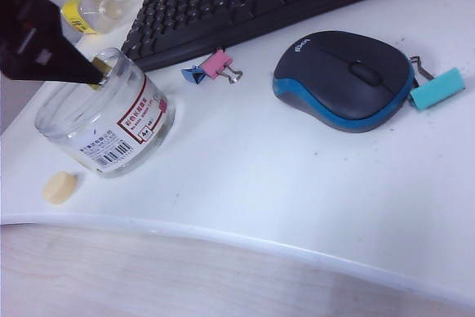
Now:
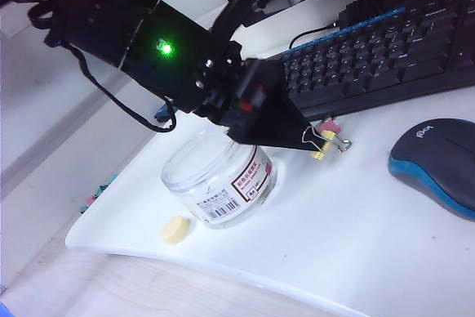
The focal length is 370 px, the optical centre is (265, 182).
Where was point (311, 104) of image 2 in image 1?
[200, 36]
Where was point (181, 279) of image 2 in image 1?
[80, 240]
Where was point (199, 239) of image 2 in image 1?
[88, 193]
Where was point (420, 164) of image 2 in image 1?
[299, 79]
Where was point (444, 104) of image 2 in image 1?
[328, 23]
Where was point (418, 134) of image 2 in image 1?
[296, 48]
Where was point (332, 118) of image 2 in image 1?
[223, 50]
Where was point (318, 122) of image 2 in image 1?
[210, 55]
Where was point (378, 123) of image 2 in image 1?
[267, 50]
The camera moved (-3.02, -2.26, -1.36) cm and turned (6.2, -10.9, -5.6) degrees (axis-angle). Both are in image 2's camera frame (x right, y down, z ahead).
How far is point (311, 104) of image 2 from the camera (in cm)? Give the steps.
Match in image 1: (200, 36)
Lens distortion: small
With the camera's turn undone = (200, 36) rotated by (-6.2, 10.9, 5.6) degrees = (284, 80)
Disparity in x = 284 - 311 = -27 px
Pixels from centre = 284 - 265 = 19 px
Depth = (focal length × move right - pixels from centre × move ahead) / disparity = (370 × (-3.02) - 19 × (-1.36)) / (-27) = (-1117.4 - (-25.84)) / (-27) = -1091.56 / (-27) = 40.4 cm
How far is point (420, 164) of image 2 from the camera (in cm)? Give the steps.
Match in image 1: (299, 79)
Lens distortion: small
With the camera's turn undone = (299, 79) rotated by (-6.2, 10.9, 5.6) degrees = (379, 125)
Disparity in x = 379 - 420 = -41 px
Pixels from centre = 379 - 265 = 114 px
Depth = (focal length × move right - pixels from centre × move ahead) / disparity = (370 × (-3.02) - 114 × (-1.36)) / (-41) = (-1117.4 - (-155.04)) / (-41) = -962.36 / (-41) = 23.5 cm
